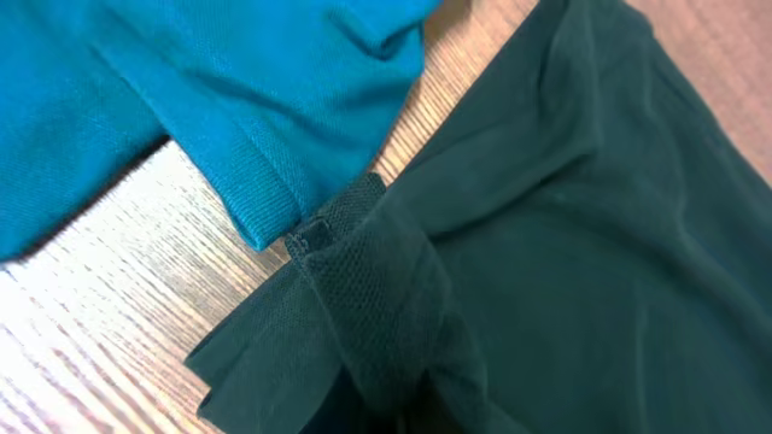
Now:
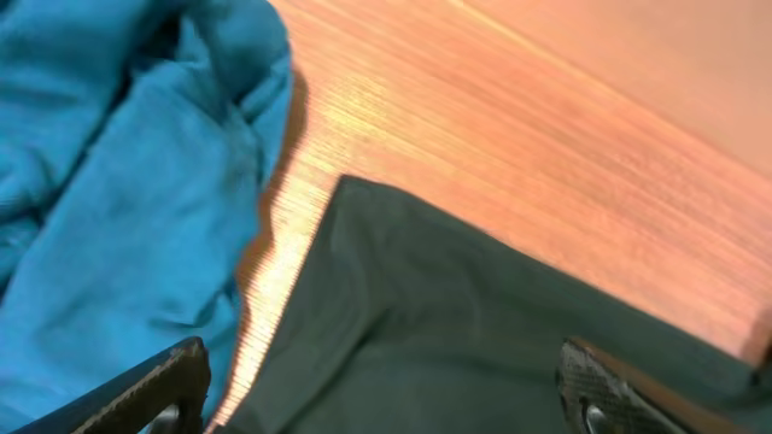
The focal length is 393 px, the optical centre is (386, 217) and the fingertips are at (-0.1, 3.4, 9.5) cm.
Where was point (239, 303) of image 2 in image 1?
[423, 57]
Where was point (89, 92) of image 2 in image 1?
out of view
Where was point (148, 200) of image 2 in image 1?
out of view
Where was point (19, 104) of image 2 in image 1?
out of view
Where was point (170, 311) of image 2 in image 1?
[353, 8]
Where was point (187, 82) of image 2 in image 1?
out of view
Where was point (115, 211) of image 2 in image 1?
out of view
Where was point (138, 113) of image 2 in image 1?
out of view
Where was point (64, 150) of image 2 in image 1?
out of view
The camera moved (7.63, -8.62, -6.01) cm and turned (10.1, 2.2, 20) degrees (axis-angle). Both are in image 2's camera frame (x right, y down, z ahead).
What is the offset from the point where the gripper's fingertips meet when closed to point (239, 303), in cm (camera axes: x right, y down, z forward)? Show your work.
Same point in image 1: (423, 57)
Lens distortion: small
Without the rotation = (423, 57) rotated by (-10.1, -2.2, -20) degrees = (364, 132)
Disparity in y = 132 - 303 = -171 px
Pixels from centre = 132 - 217 = -85 px
Depth = (focal length · move down - pixels from centre · move ahead) / disparity = (393 · (-8.62) - (-85) · (-6.01)) / (-171) = (-3387.66 - 510.85) / (-171) = -3898.51 / (-171) = 22.8 cm
Right of the camera = (x - centre x) · depth / focal length = (239 - 386) · 22.8 / 393 = -8.5 cm
Down from the camera = (y - centre y) · depth / focal length = (303 - 217) · 22.8 / 393 = 5.0 cm
From the fingertips = (right, down, depth) - fingertips = (-8.5, 5.0, 22.8) - (-0.1, 3.4, 9.5) = (-8.4, 1.6, 13.3) cm
Between the fingers? no
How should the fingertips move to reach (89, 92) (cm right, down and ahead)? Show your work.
Same point in image 1: out of view, so can't triangulate
Estimated depth ≈ 20.4 cm
Right of the camera ≈ -15.7 cm
Down from the camera ≈ -6.6 cm
From the fingertips = (right, down, depth) - fingertips = (-15.7, -6.6, 20.4) - (-0.1, 3.4, 9.5) = (-15.6, -10.0, 10.9) cm
Between the fingers? no
